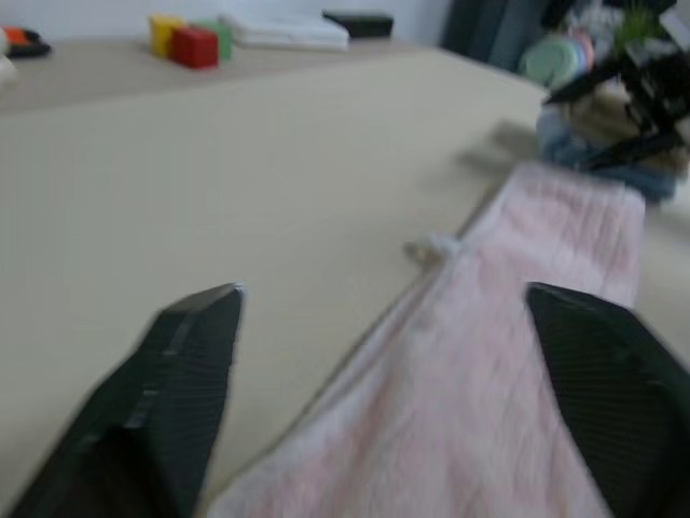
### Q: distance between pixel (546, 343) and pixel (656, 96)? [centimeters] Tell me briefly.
A straight line from pixel (546, 343) to pixel (656, 96) would be 39.4 cm long.

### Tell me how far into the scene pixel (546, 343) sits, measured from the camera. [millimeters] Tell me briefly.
Measured from the camera, pixel (546, 343) is 94 mm away.

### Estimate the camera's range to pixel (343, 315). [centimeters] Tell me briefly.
Pixel (343, 315) appears at a camera distance of 23.0 cm.

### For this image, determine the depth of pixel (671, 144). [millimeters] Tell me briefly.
Pixel (671, 144) lies at roughly 377 mm from the camera.

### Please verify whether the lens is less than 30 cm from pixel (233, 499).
Yes.

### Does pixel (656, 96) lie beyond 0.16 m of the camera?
Yes.

